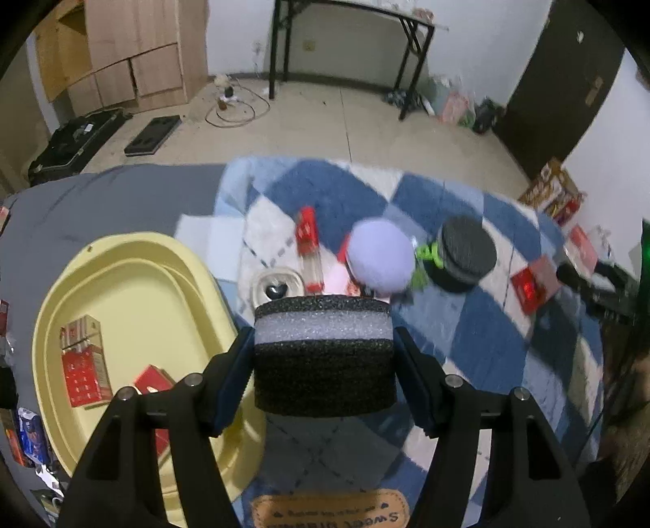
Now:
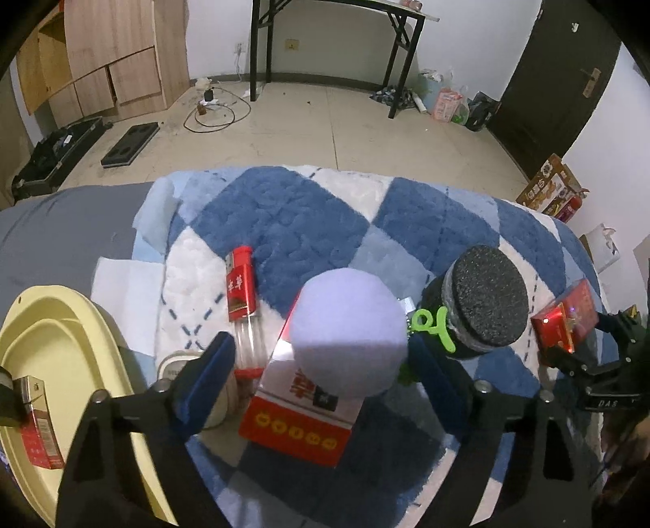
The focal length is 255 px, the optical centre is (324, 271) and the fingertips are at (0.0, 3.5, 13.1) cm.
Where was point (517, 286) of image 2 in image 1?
[488, 243]
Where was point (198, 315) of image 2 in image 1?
[273, 253]
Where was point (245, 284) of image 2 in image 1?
[312, 230]
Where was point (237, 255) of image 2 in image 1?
[305, 212]
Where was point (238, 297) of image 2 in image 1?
[307, 239]
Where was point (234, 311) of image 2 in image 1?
[303, 248]
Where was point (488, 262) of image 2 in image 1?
[466, 225]
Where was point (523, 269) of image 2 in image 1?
[501, 241]
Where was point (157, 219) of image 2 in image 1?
[238, 188]
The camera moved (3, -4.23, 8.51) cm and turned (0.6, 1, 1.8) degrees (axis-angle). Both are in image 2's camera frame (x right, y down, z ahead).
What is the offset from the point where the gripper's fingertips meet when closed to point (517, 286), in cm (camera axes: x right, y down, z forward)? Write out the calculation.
In image 1: (488, 243)
Lens distortion: too large to triangulate
Depth ≈ 13.7 cm
Right of the camera ≈ 13.2 cm
Down from the camera ≈ 1.0 cm
Offset = (right, down, depth) − fingertips = (13.2, 1.0, 13.7) − (0.0, 3.5, 13.1) = (13.2, -2.5, 0.6) cm
Between the fingers? no
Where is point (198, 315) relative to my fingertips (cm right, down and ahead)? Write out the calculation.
In image 1: (273, 253)
Lens distortion: too large to triangulate
Depth ≈ 15.0 cm
Right of the camera ≈ -8.2 cm
Down from the camera ≈ 2.8 cm
Offset = (right, down, depth) − fingertips = (-8.2, 2.8, 15.0) − (0.0, 3.5, 13.1) = (-8.2, -0.7, 1.9) cm
Between the fingers? no
